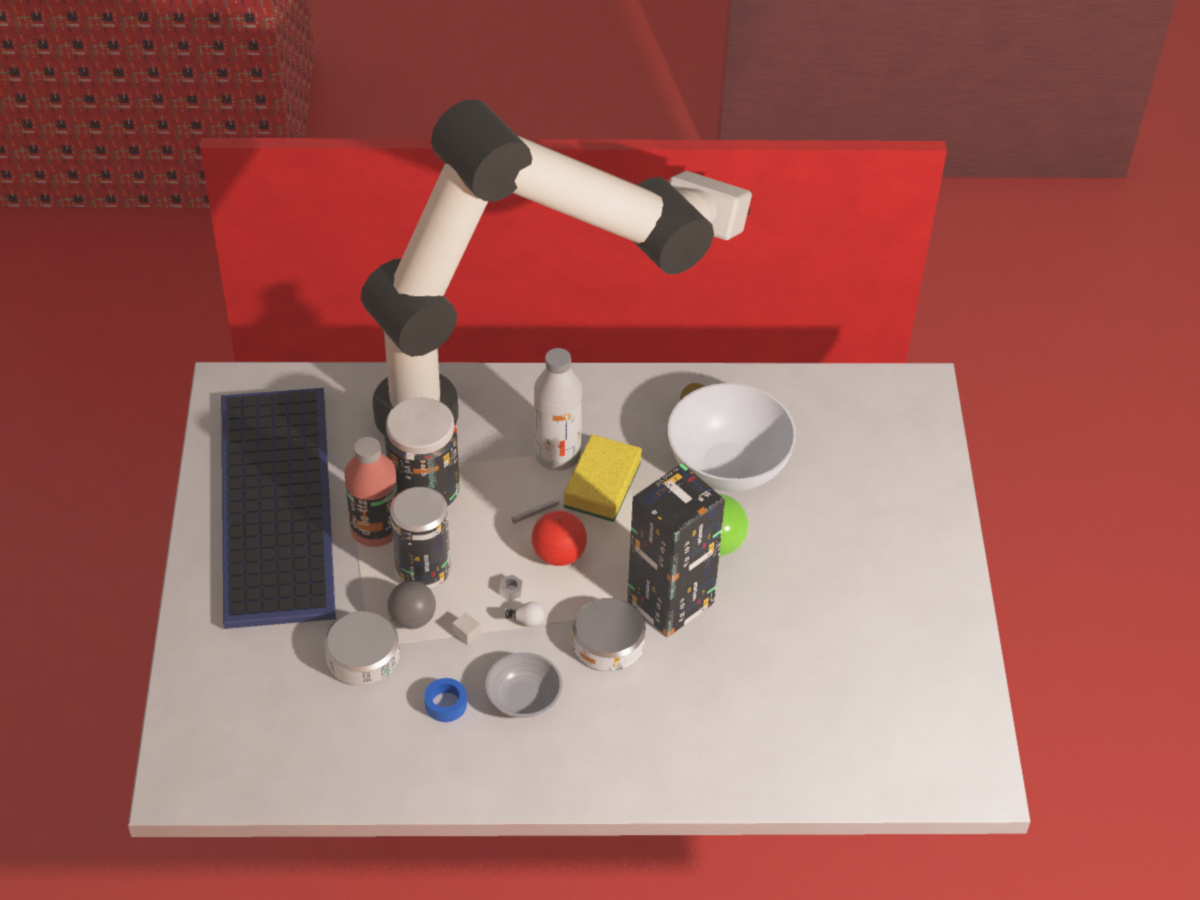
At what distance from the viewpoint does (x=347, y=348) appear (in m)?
3.158

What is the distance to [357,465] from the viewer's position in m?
2.472

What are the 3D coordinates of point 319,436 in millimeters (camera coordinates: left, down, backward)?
(351, -17, -2654)

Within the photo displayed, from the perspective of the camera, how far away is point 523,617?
8.105 ft

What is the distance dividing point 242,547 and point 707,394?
1.986ft

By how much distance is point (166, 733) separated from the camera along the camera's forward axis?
238.5 centimetres

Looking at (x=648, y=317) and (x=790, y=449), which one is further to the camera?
(x=648, y=317)

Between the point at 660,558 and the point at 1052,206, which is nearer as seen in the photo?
the point at 660,558

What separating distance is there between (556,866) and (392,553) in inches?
32.09

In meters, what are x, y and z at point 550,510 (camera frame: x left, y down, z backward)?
(0.061, 0.074, -2.601)

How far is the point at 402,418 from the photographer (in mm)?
2523

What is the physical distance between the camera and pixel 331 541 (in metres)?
2.550

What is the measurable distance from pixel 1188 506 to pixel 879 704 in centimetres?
141.1

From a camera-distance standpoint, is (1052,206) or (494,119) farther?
(1052,206)

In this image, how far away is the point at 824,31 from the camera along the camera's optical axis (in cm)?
388.3

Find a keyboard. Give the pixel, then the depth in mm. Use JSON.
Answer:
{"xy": [276, 509], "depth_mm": 2577}

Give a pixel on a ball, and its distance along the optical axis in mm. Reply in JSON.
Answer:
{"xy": [411, 604], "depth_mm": 2442}

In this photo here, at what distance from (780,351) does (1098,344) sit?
37.68 inches

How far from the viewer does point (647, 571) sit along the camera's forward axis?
95.74 inches
